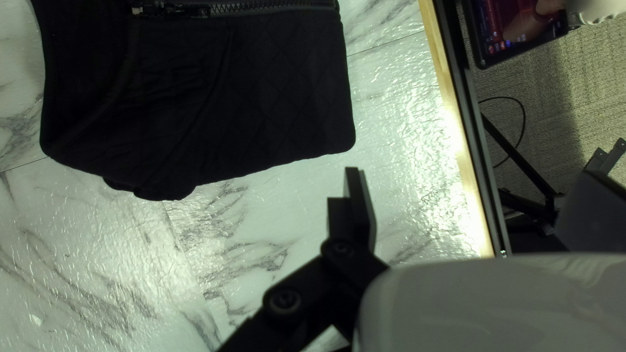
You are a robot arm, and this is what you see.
Q: How far do you reckon the spot at pixel (412, 244) is from the spot at pixel (56, 223)?
1) 225 mm 2) 373 mm
A: 2
Q: Okay, the spot at pixel (499, 83) versus the spot at pixel (31, 143): which one's closer to the camera?
1) the spot at pixel (499, 83) 2) the spot at pixel (31, 143)
A: 2
Q: Along the viewing direction, how far away is the spot at pixel (412, 244)?
1) 397 mm 2) 698 mm
A: 1
Q: How much distance separates the camera from the spot at pixel (496, 53)?
1) 769 mm 2) 1688 mm 3) 350 mm
A: 3
